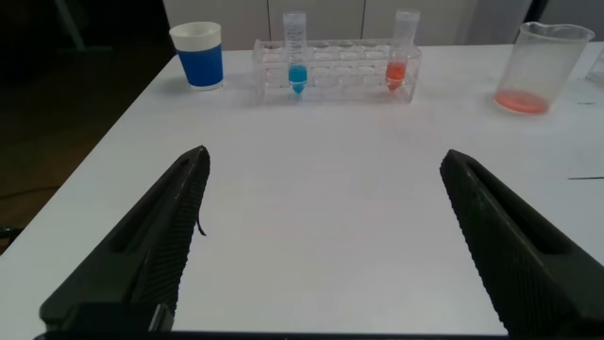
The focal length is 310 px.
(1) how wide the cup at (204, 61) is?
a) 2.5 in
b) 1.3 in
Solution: a
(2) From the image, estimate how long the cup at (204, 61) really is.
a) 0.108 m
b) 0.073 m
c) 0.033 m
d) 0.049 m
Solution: a
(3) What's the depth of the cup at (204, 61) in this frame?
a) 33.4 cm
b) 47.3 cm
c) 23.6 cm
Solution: b
